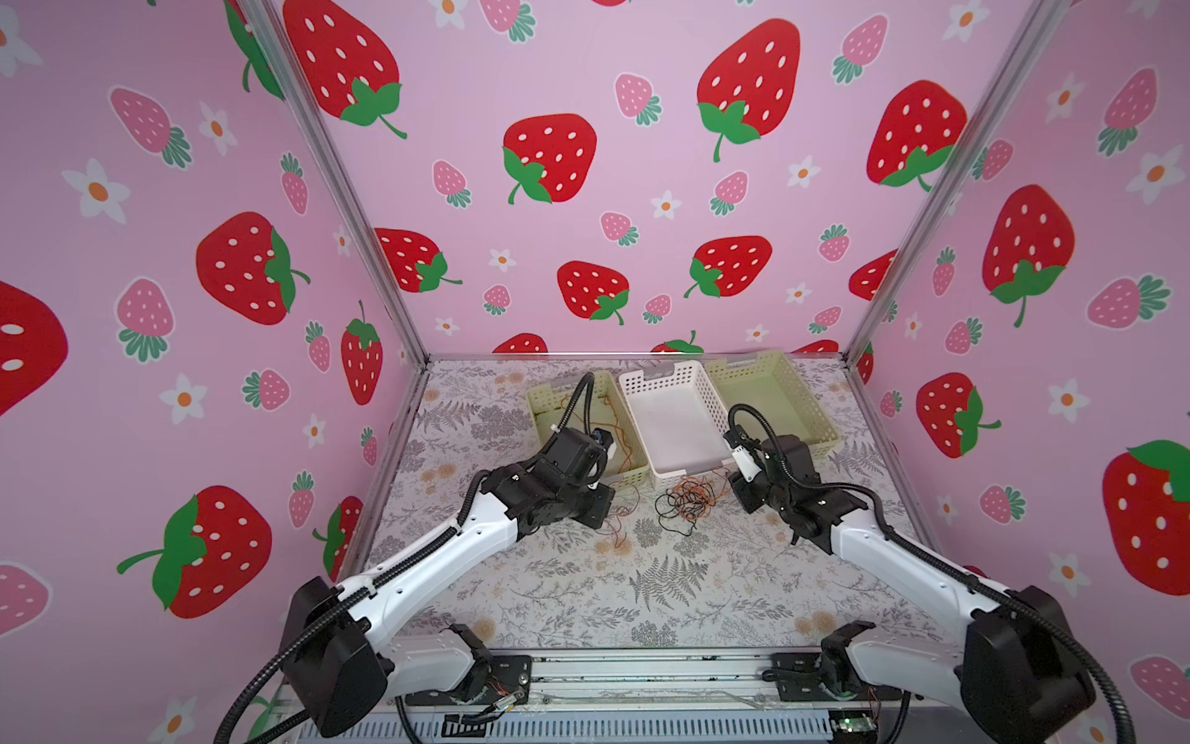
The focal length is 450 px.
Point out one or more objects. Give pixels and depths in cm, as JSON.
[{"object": "white perforated basket", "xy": [682, 431], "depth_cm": 114.0}]
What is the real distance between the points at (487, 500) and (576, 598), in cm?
40.9
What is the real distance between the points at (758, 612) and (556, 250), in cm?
85.5
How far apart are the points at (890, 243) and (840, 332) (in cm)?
24.9
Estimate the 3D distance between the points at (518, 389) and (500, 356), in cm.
15.1
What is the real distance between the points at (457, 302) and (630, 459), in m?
0.582
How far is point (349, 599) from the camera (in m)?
0.412
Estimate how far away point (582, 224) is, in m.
0.984
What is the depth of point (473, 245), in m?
1.022
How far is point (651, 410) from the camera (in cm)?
111.9
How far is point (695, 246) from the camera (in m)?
1.028
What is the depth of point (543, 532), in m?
0.922
